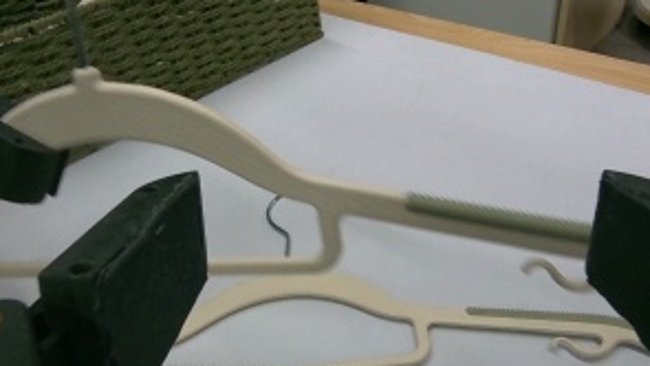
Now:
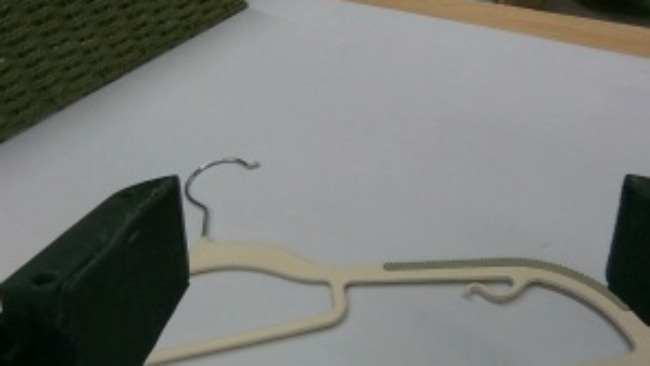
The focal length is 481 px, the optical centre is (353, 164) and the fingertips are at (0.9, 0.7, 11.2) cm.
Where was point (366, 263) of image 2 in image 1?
[449, 306]
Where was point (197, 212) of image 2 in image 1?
[280, 237]
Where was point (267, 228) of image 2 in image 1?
[348, 259]
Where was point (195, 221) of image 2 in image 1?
[277, 246]
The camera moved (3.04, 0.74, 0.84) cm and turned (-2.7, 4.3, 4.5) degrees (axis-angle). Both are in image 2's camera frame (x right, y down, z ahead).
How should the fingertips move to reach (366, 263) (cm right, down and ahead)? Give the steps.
In image 1: (449, 306)
Lens distortion: small
Corrected for the turn = (449, 306) rotated by (2.7, -4.3, -4.5) degrees = (421, 274)
Parallax in x = 421 − 366 = 55 px
Pixels from centre = 421 − 353 = 68 px
Depth = (focal length × move right − pixels from centre × move ahead) ÷ parallax = (481 × 3.04 − 68 × 0.84) ÷ 55 = (1462.24 − 57.12) ÷ 55 = 1405.12 ÷ 55 = 25.5 cm
Right of the camera = (x − centre x) × depth ÷ focal length = (366 − 353) × 25.5 ÷ 481 = 0.7 cm
Down from the camera = (y − centre y) × depth ÷ focal length = (263 − 164) × 25.5 ÷ 481 = 5.2 cm
Offset = (right, down, depth) − fingertips = (0.7, 5.2, 25.5) − (0.9, 0.7, 11.2) = (-0.2, 4.5, 14.3) cm
Between the fingers? no
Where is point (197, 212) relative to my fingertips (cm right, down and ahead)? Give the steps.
In image 1: (280, 237)
Lens distortion: small
Corrected for the turn = (280, 237) rotated by (2.7, -4.3, -4.5) degrees = (248, 222)
Parallax in x = 248 − 197 = 51 px
Pixels from centre = 248 − 353 = -105 px
Depth = (focal length × move right − pixels from centre × move ahead) ÷ parallax = (481 × 3.04 − (-105) × 0.84) ÷ 51 = (1462.24 − (-88.2)) ÷ 51 = 1550.44 ÷ 51 = 30.4 cm
Right of the camera = (x − centre x) × depth ÷ focal length = (197 − 353) × 30.4 ÷ 481 = -9.9 cm
Down from the camera = (y − centre y) × depth ÷ focal length = (212 − 164) × 30.4 ÷ 481 = 3.0 cm
Offset = (right, down, depth) − fingertips = (-9.9, 3.0, 30.4) − (0.9, 0.7, 11.2) = (-10.8, 2.3, 19.2) cm
Between the fingers? no
